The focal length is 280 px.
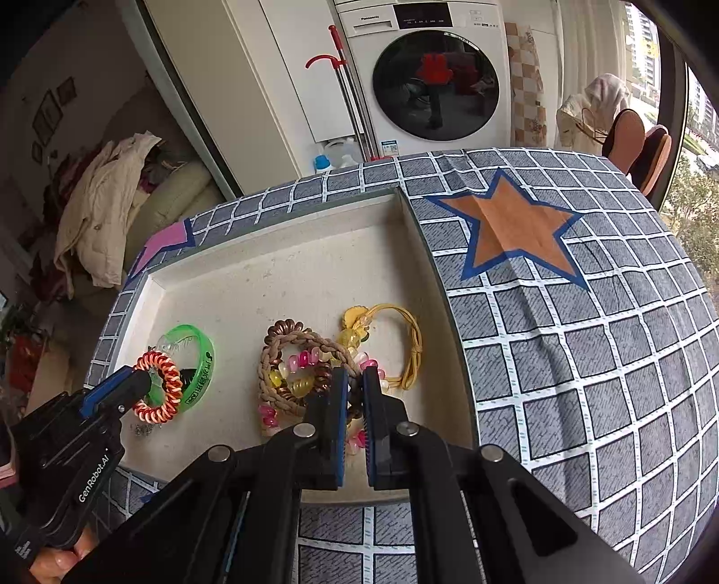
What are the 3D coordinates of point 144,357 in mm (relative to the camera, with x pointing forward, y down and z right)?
(157, 37, -151)

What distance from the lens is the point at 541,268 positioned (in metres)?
0.171

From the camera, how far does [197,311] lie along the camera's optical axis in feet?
0.771

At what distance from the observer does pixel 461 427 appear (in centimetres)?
11.4

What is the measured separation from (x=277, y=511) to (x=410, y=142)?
1218 millimetres

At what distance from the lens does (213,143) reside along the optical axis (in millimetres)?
793

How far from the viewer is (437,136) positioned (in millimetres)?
939

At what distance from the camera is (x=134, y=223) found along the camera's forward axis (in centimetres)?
72.2

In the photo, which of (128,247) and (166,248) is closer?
(166,248)

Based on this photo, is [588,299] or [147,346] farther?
[147,346]

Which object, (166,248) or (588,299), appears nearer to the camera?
(588,299)

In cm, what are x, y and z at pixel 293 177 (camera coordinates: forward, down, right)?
(91.8, -47.5, -21.5)

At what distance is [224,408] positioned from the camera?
0.559 feet

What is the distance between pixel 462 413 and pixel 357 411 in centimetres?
4.9

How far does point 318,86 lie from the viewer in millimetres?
841

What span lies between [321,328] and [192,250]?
0.565 ft

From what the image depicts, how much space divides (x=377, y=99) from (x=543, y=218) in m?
0.969
